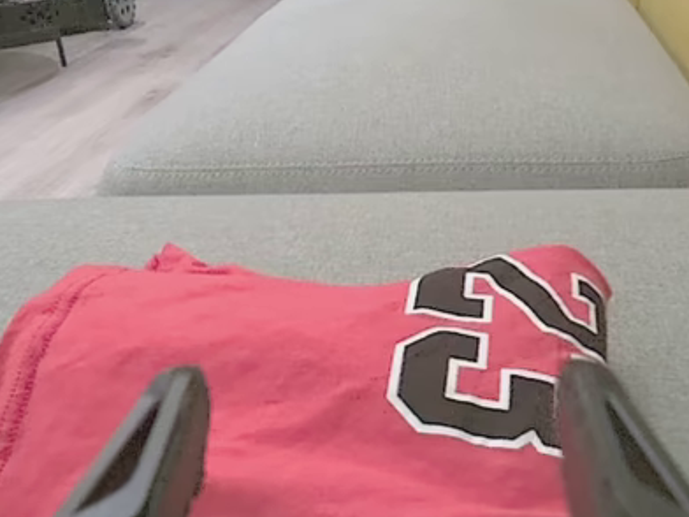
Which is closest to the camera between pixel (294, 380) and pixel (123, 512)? pixel (123, 512)
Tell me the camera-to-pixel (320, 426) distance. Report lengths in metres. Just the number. 0.258
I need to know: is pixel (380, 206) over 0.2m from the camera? Yes
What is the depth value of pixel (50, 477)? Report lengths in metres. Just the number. 0.274
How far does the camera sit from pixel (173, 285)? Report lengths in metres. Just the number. 0.337
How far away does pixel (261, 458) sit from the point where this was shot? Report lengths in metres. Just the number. 0.251
